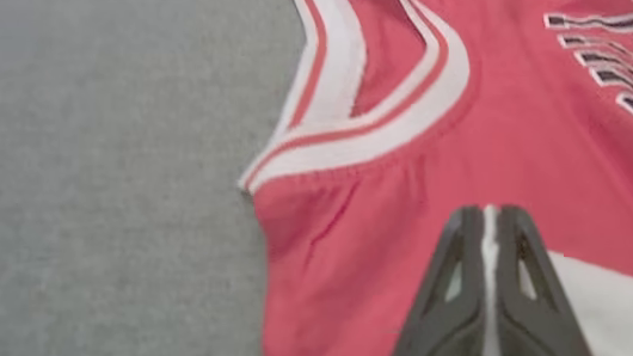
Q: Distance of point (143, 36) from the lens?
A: 0.239 meters.
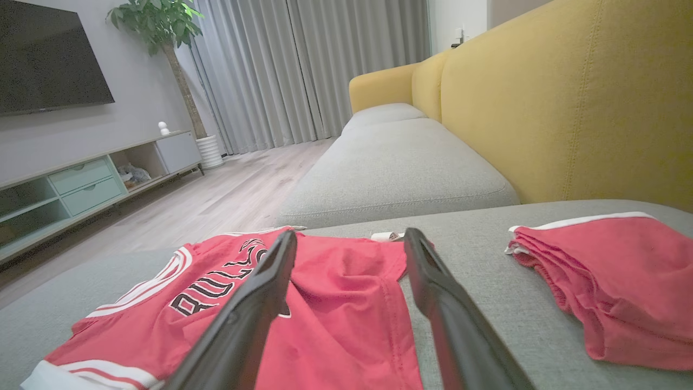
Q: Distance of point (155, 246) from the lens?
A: 1.412 meters.
